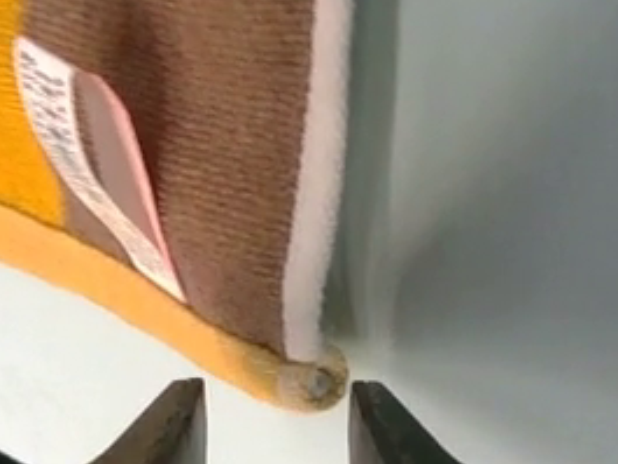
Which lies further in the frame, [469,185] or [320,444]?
[320,444]

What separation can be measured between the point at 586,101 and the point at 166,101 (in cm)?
6.4

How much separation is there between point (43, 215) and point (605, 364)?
0.381ft

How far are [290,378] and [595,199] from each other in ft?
0.198

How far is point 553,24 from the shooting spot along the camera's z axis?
11.4 centimetres

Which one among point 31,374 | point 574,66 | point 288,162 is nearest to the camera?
point 574,66

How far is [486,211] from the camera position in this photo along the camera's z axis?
5.17 inches

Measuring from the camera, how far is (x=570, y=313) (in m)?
0.129

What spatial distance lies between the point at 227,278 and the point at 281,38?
4.3cm

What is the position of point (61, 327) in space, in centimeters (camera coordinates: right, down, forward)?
(-6.1, 2.3, 22.1)

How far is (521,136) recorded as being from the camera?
12.3cm

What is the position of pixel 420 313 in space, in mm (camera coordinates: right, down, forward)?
(18, 13, 147)

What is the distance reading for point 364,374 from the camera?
16.2 cm

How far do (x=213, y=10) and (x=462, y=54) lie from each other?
0.118ft

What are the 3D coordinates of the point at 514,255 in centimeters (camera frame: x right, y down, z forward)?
(2.9, 0.4, 13.1)

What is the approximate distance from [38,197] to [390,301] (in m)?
0.080

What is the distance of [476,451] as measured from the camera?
0.497ft

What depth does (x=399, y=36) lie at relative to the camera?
12.9 centimetres

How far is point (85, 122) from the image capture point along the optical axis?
0.502 feet

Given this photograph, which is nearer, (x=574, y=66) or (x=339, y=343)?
(x=574, y=66)

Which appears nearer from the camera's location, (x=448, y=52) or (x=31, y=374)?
(x=448, y=52)

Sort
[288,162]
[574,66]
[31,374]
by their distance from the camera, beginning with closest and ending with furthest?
[574,66] < [288,162] < [31,374]

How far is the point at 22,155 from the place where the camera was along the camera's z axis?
0.186m
